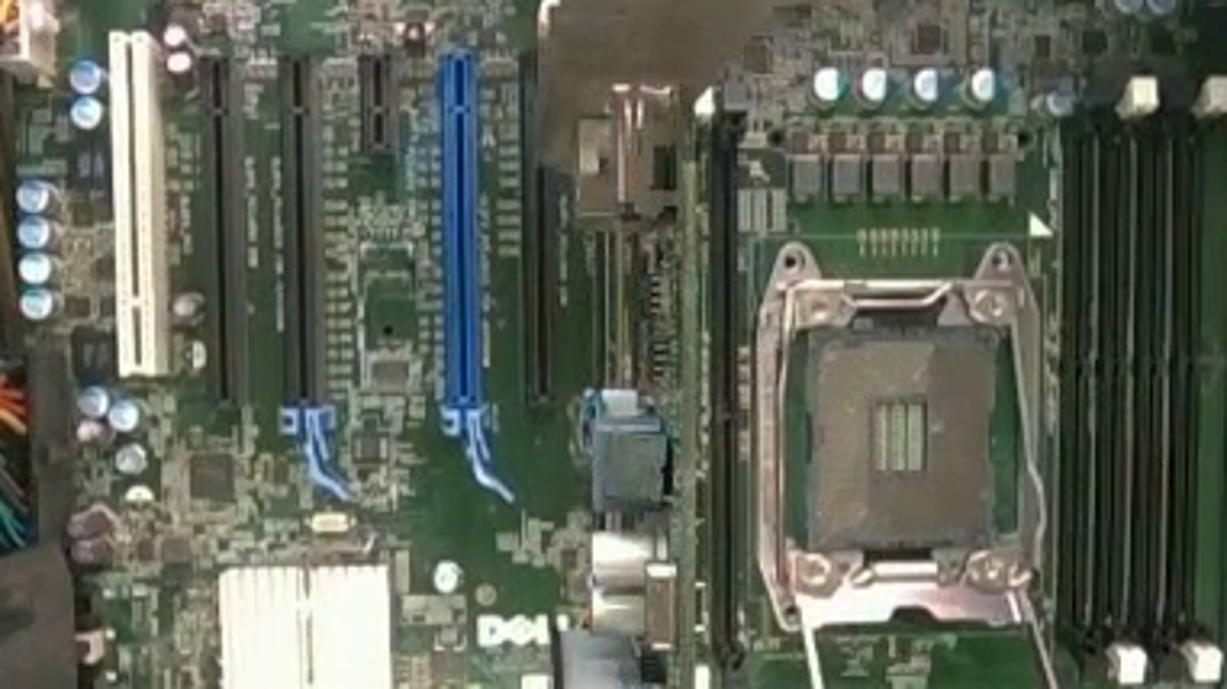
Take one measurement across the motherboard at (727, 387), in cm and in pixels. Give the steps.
Actual span ≈ 30.3 cm
Opposite edges: (79, 406), (1222, 373)
Apparent span = √((1222 - 79)² + (406 - 373)²) = 1143 px
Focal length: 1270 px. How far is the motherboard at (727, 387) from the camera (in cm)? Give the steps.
Depth = focal length · actual span / apparent span = 1270 · 30.3 / 1143 = 33.7 cm
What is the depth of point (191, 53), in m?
0.322
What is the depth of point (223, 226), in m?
0.329
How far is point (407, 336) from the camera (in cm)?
33.3
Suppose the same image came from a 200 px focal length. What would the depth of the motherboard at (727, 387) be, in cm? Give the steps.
Depth = focal length · actual span / apparent span = 200 · 30.3 / 1143 = 5.3 cm
